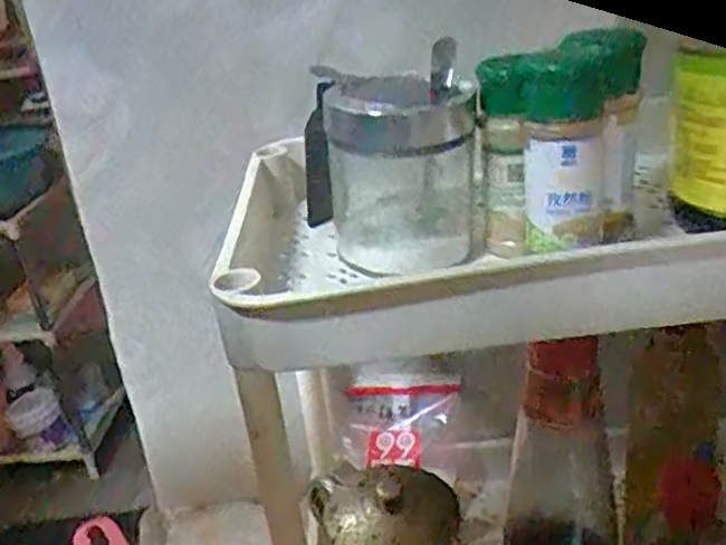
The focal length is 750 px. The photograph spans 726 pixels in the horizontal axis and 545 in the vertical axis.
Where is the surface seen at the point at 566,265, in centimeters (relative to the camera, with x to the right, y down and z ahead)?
(8.2, -0.3, 30.5)

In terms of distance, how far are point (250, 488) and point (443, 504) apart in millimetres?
219

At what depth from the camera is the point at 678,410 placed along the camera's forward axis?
0.364 m

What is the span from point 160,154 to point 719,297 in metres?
0.350

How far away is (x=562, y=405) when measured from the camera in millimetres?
398

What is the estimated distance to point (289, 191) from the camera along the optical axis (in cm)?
47.7

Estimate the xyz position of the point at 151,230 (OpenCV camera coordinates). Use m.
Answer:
(-0.147, -0.029, 0.525)

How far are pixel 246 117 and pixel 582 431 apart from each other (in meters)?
0.281

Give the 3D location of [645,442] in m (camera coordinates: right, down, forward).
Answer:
(0.146, 0.088, 0.389)

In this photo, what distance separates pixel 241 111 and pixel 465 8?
163 mm

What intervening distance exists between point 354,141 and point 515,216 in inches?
3.59

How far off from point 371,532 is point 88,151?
303 millimetres

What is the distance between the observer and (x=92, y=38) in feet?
1.551

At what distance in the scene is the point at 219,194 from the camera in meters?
0.521

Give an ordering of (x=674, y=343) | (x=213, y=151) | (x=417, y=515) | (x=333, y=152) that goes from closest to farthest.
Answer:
(x=674, y=343)
(x=333, y=152)
(x=417, y=515)
(x=213, y=151)

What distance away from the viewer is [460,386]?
58.4cm

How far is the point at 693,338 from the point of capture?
0.323 m

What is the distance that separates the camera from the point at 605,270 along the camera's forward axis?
12.08 inches

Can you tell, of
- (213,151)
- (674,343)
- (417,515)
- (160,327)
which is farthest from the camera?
(160,327)

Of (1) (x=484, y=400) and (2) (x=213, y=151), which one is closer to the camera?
(2) (x=213, y=151)

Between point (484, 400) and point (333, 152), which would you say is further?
point (484, 400)

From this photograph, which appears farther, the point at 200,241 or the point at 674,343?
the point at 200,241

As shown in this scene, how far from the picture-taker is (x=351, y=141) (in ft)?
1.220
